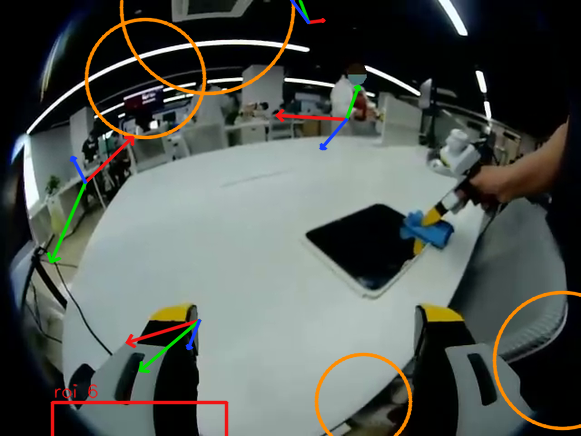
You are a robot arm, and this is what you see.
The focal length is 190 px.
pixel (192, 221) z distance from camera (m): 0.373
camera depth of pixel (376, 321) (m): 0.197
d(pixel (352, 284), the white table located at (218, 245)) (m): 0.227
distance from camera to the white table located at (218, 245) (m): 0.310
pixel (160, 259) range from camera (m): 0.271
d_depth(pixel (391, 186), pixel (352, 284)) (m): 0.312
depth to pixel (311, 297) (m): 0.231
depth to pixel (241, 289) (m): 0.238
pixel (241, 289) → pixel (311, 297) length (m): 0.094
